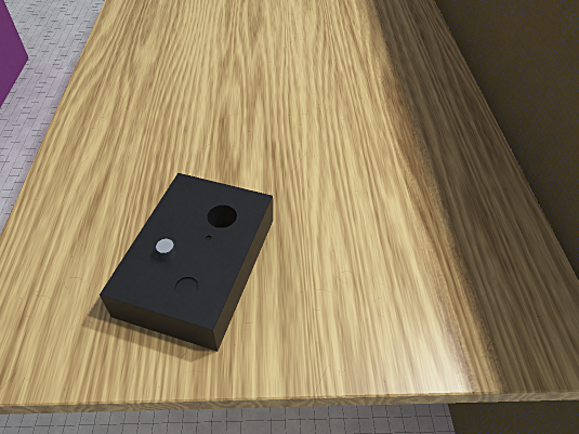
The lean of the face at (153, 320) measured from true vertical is 0 deg.
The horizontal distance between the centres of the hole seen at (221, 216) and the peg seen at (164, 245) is 8.8 cm.
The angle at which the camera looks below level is 51 deg.
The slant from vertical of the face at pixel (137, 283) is 90 deg.
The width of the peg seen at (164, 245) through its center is 2.1 cm.
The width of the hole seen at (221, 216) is 4.0 cm.
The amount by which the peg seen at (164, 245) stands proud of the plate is 1.8 cm.
